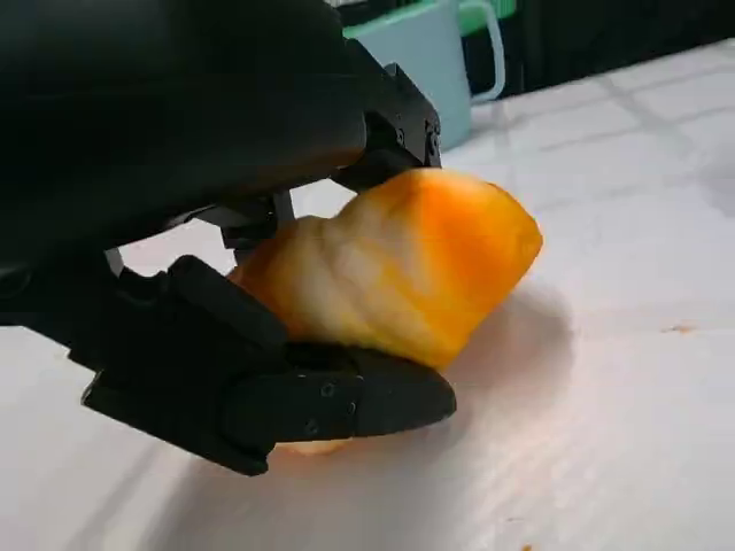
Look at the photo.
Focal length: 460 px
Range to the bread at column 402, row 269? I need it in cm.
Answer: About 10.6 cm.
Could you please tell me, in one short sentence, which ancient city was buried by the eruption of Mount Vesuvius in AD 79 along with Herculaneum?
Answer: Pompeii was buried by that eruption.
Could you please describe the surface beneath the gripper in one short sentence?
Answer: It is a pale, whitish surface with some faint lines and a few crumbs.
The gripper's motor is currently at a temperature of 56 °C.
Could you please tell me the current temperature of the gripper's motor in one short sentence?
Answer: The gripper's motor is at 56 °C.
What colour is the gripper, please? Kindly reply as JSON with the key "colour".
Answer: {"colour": "black"}
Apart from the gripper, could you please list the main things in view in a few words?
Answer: A bread-like item and a mug.
